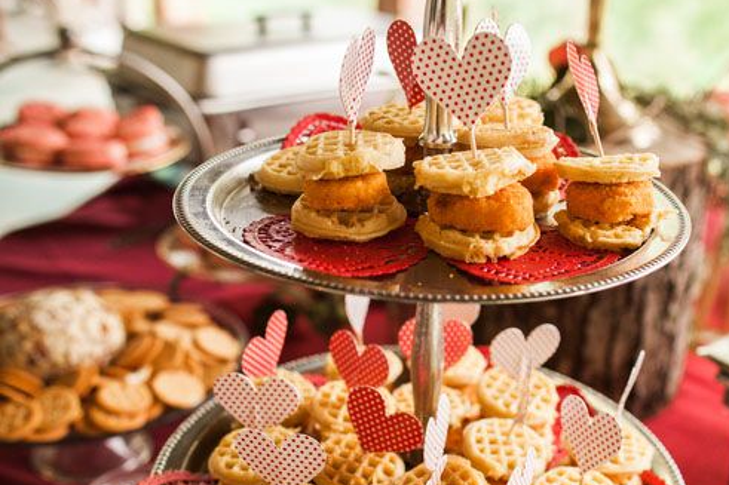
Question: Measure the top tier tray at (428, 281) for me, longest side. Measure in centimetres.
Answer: 25.7

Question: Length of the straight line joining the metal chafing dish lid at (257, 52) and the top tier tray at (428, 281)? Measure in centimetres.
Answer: 82.8

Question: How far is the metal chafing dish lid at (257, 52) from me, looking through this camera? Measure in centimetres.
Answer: 128.1

